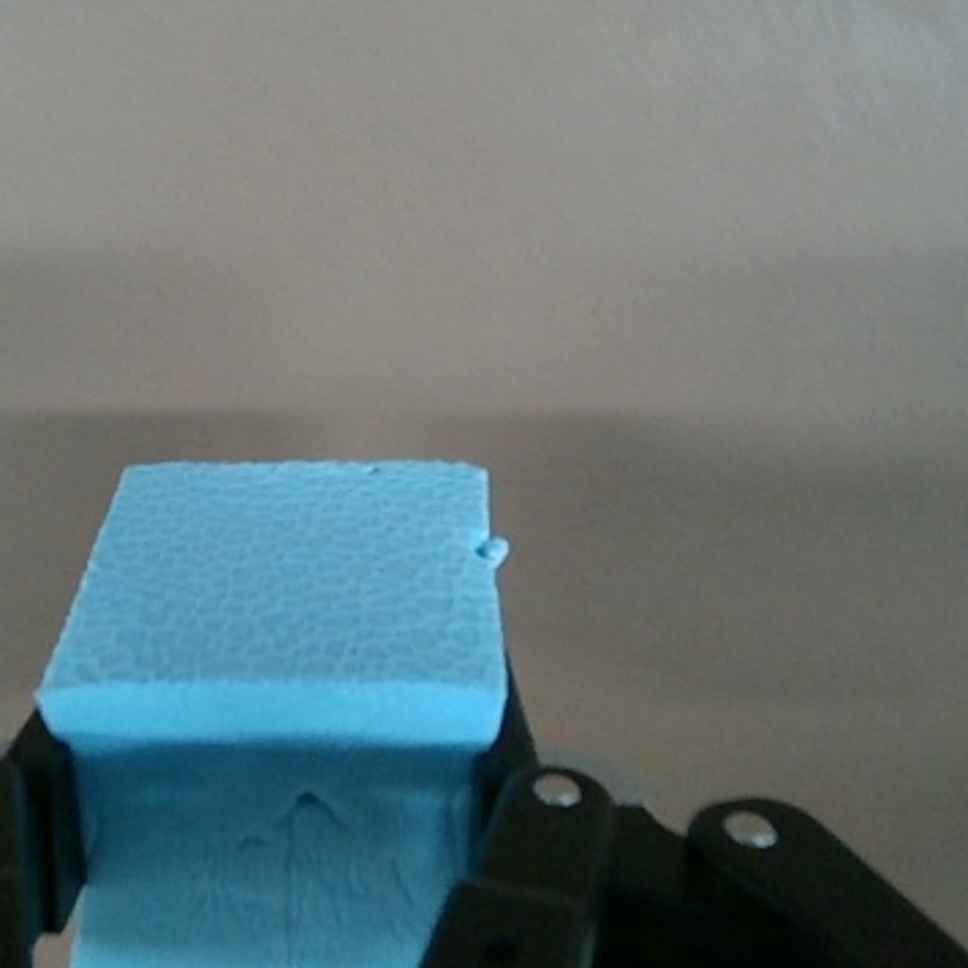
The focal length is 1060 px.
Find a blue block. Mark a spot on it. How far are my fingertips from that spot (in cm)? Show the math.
Where the fingertips would meet: at (290, 739), depth ≈ 16.4 cm
Blue block: at (273, 689), depth ≈ 12.7 cm
Ahead = object depth - fingertip depth = 12.7 - 16.4 = -3.7 cm
Right of the fingertips ≈ 0.0 cm
Down from the fingertips ≈ -2.0 cm
Straight-line distance = √(ahead² + right² + down²) = √((-3.7)² + 0.0² + (-2.0)²) = 4.2 cm
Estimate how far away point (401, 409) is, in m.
0.268
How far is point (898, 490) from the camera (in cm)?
26.9
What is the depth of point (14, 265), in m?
0.265
